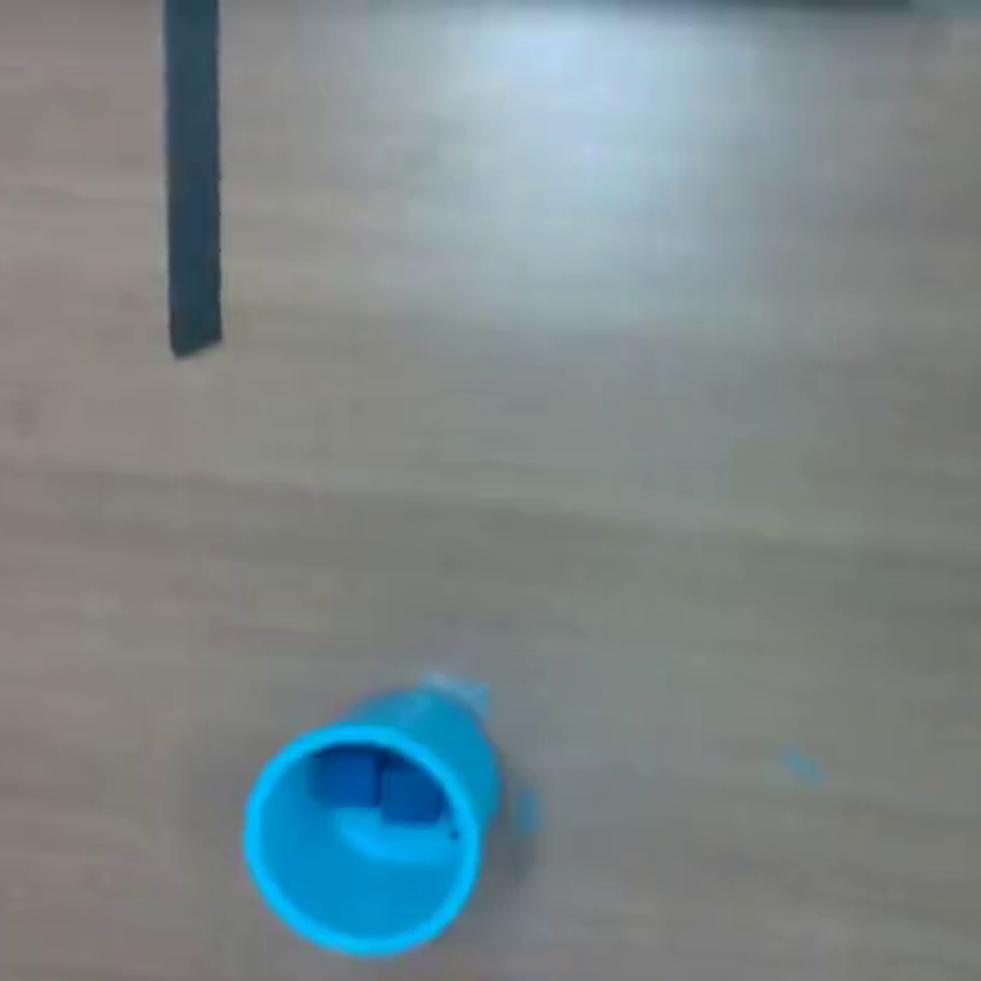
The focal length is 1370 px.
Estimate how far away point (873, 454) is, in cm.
58.3
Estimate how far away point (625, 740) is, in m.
0.624
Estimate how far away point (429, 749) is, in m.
0.561
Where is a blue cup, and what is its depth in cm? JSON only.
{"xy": [373, 810], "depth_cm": 64.3}
